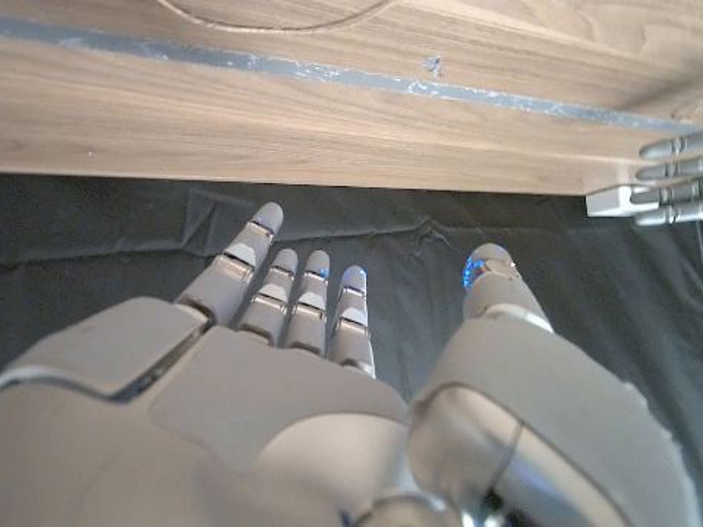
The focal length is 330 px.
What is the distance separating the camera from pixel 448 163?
0.516 m

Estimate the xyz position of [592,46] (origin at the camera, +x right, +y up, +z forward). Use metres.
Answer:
(0.197, 0.165, 0.291)

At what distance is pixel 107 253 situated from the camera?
422 mm

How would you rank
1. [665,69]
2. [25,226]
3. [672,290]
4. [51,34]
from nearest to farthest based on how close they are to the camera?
[51,34], [665,69], [25,226], [672,290]

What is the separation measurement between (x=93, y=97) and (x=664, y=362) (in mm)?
1151

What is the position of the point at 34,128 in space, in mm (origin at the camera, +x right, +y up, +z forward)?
(-303, 119, 291)

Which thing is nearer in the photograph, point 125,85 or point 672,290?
point 125,85

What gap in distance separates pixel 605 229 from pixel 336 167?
0.677 metres

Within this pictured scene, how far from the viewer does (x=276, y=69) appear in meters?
0.262

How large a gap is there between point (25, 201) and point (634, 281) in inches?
45.57

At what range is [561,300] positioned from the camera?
71.7cm

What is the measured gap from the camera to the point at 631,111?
1.387ft

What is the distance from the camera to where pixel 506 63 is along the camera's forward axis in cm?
29.6

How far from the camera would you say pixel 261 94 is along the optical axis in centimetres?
29.1

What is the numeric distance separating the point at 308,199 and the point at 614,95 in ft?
1.282

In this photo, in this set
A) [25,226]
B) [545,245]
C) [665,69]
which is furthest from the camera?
[545,245]

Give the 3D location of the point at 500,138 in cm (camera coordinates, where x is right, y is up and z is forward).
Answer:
(19.2, 15.0, 44.7)

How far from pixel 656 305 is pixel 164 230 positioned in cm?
106.7

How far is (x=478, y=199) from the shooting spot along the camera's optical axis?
0.663 metres

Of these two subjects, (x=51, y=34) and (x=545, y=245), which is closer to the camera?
(x=51, y=34)

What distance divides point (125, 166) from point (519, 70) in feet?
1.459

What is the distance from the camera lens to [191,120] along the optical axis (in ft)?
1.039
